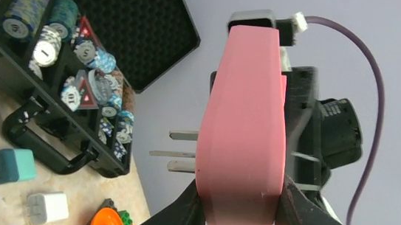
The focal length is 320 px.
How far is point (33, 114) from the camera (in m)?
0.416
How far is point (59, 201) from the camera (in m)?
0.447
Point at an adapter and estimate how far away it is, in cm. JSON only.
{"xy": [12, 166], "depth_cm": 38.4}
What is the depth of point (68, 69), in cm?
49.0
